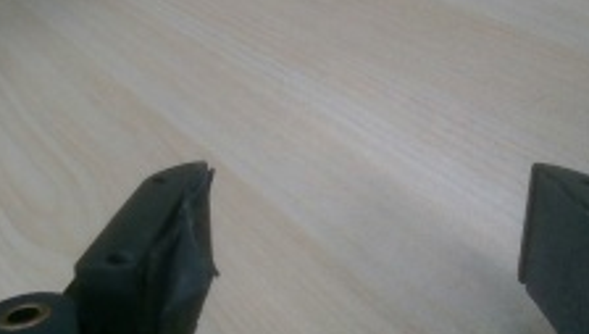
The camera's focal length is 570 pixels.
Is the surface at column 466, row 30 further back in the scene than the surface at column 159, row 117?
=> no
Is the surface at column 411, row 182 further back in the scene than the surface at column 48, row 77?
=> no
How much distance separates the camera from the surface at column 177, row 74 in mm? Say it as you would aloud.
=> two hundred four millimetres
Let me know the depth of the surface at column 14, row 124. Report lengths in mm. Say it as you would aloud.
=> two hundred twenty-eight millimetres
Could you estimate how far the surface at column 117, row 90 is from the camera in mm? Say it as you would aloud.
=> two hundred thirteen millimetres
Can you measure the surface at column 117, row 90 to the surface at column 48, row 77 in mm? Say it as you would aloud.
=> forty-one millimetres
